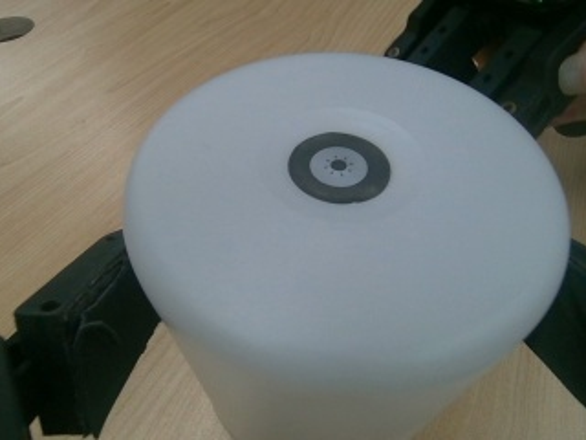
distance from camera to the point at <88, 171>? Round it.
24 cm

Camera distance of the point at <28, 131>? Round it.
27 cm

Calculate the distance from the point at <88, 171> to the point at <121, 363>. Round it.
20 cm

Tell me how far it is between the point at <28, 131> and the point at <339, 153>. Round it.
28 cm

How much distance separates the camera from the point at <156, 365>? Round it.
17 cm

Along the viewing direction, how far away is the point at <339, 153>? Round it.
7 cm

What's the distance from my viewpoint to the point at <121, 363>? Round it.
8 cm

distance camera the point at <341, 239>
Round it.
6 cm

